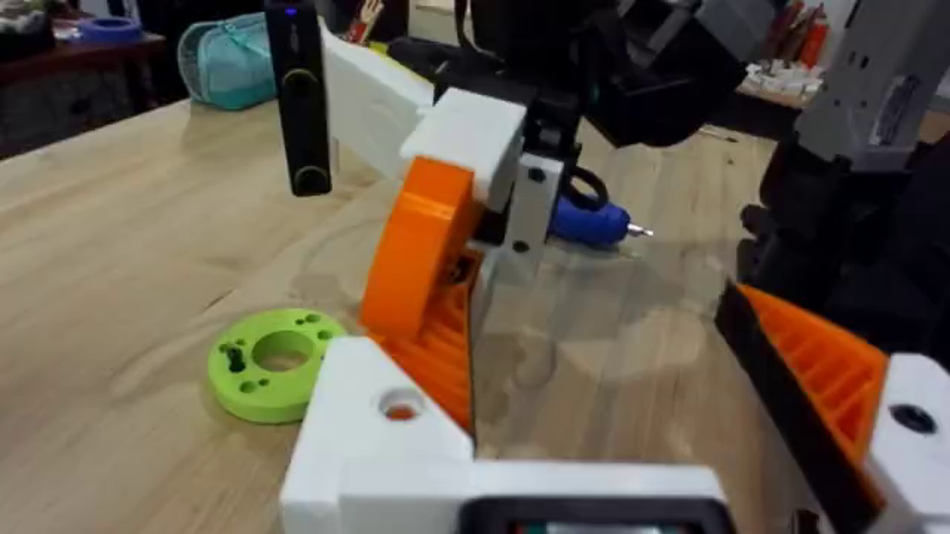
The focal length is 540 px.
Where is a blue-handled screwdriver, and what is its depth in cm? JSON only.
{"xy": [598, 229], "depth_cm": 51.7}
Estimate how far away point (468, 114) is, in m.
0.170
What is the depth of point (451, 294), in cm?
12.8
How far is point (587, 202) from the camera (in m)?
0.469
